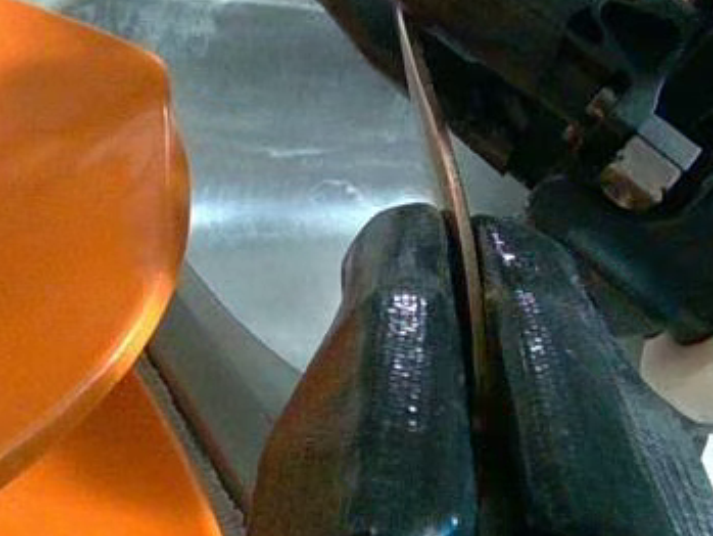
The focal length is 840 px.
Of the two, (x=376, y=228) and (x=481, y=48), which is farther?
(x=481, y=48)

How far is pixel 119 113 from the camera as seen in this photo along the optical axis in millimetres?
205

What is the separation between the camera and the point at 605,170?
0.12 m

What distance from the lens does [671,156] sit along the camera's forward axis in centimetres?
11.8

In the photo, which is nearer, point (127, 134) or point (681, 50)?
point (681, 50)

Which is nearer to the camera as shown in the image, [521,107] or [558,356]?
[558,356]

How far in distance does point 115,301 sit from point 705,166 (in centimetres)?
10.3

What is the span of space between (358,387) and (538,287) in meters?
0.02

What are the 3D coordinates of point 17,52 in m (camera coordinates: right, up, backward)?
(-0.090, 0.057, -0.217)

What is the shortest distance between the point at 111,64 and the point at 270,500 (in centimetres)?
17.6

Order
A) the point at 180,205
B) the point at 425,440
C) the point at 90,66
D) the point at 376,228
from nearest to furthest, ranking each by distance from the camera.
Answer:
the point at 425,440
the point at 376,228
the point at 180,205
the point at 90,66

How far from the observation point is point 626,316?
136 mm

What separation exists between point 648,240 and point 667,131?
0.054ft

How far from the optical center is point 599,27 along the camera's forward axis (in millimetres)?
121

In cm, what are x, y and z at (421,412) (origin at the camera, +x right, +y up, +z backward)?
(0.5, -1.1, -6.3)

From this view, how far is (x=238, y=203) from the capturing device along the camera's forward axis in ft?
1.98

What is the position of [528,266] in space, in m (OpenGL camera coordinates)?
(0.017, 0.000, -0.080)

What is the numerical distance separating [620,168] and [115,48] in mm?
148

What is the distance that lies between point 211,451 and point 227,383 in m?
0.02

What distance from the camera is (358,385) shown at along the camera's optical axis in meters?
0.07

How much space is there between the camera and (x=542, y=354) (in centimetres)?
6.9

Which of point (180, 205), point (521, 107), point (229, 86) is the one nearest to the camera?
point (521, 107)

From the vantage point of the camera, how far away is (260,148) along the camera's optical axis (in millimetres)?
590
